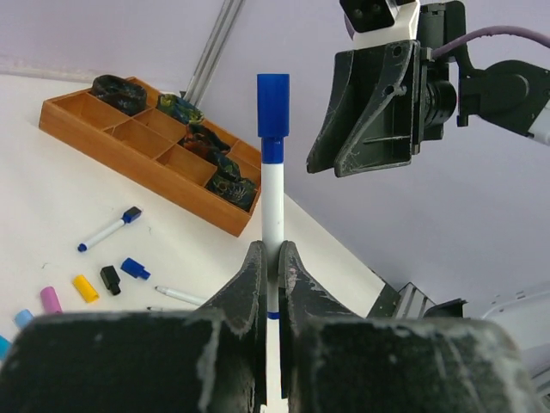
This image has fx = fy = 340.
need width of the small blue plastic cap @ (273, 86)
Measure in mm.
12 millimetres
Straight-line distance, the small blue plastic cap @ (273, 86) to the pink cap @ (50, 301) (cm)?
31.9 centimetres
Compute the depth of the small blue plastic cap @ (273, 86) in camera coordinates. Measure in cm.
12.4 centimetres
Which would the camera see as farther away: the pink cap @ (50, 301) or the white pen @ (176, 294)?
the white pen
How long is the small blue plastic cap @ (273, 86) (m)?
0.023 metres
